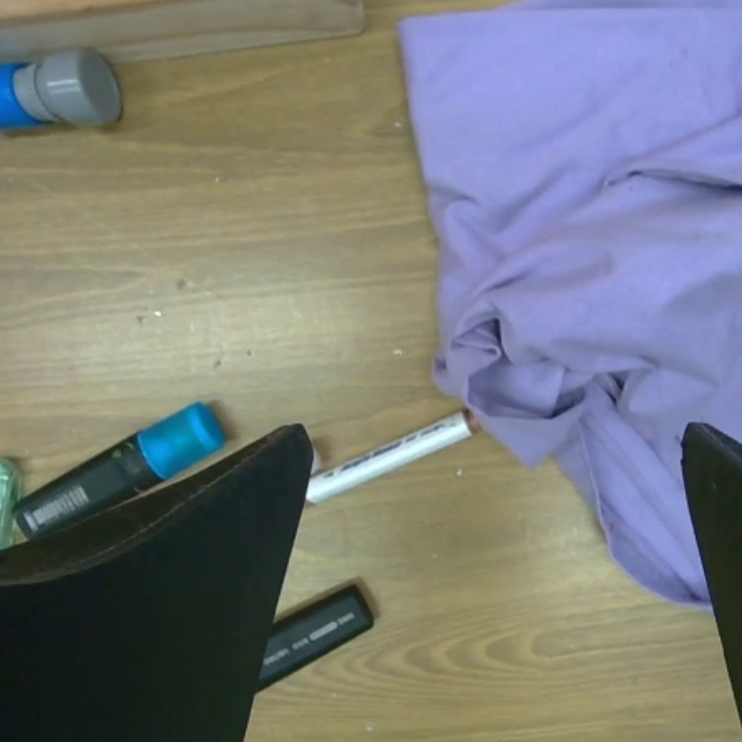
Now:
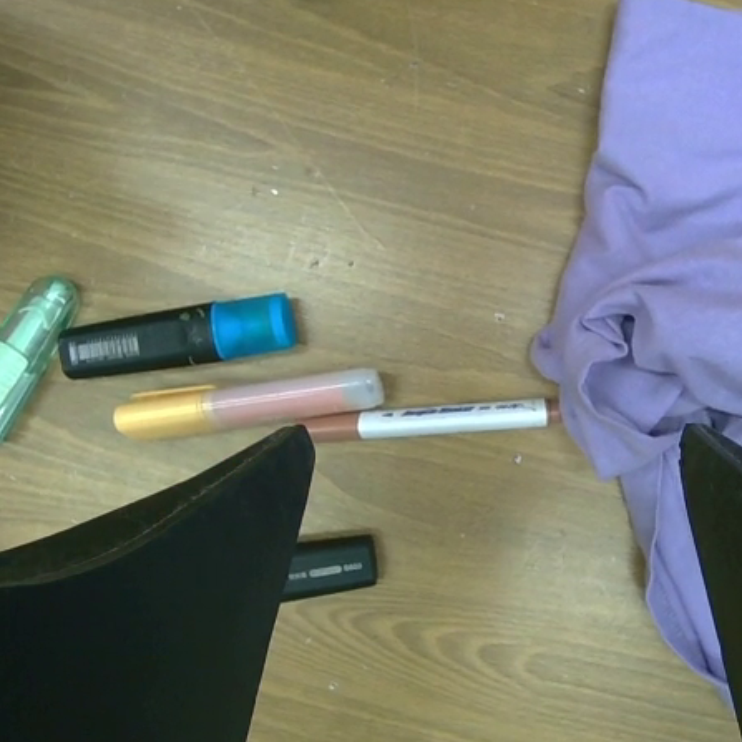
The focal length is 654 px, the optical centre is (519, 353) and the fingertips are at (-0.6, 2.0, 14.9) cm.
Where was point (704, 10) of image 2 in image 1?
[476, 16]
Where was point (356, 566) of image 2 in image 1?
[348, 617]
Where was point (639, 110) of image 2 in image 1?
[449, 127]
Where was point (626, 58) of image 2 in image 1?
[422, 85]
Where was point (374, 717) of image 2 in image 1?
[416, 741]
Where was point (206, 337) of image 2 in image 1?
[142, 465]
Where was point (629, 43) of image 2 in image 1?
[420, 71]
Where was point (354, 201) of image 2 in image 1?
[232, 297]
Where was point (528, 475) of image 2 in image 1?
[473, 483]
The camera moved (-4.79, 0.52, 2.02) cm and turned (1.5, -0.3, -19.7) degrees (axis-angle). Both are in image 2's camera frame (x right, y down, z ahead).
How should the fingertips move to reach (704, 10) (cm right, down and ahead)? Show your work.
Same point in image 1: (476, 16)
Lens distortion: small
With the camera's turn undone = (476, 16) rotated by (-1.5, 0.3, 19.7) degrees = (592, 43)
Disparity in x = 592 - 704 = -112 px
Pixels from centre = 592 - 519 = 73 px
Depth = (focal length * move right - pixels from centre * move ahead) / disparity = (654 * (-4.79) - 73 * 2.02) / (-112) = (-3132.66 - 147.46) / (-112) = -3280.12 / (-112) = 29.3 cm
Right of the camera: about 8.4 cm
Down from the camera: about -15.6 cm
Offset = (right, down, depth) - fingertips = (8.4, -15.6, 29.3) - (-0.6, 2.0, 14.9) = (9.0, -17.6, 14.4) cm
If I closed now, would that point be between the fingertips? no
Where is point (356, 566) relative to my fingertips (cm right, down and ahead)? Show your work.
Same point in image 1: (348, 617)
Lens distortion: small
With the camera's turn undone = (348, 617) rotated by (-1.5, 0.3, 19.7) degrees = (267, 563)
Disparity in x = 267 - 356 = -89 px
Pixels from centre = 267 - 519 = -252 px
Depth = (focal length * move right - pixels from centre * move ahead) / disparity = (654 * (-4.79) - (-252) * 2.02) / (-89) = (-3132.66 - (-509.04)) / (-89) = -2623.62 / (-89) = 29.5 cm
Right of the camera = (x - centre x) * depth / focal length = (356 - 519) * 29.5 / 654 = -7.4 cm
Down from the camera = (y - centre y) * depth / focal length = (566 - 353) * 29.5 / 654 = 9.6 cm
Offset = (right, down, depth) - fingertips = (-7.4, 9.6, 29.5) - (-0.6, 2.0, 14.9) = (-6.8, 7.6, 14.6) cm
If I closed now, would that point be between the fingertips? no
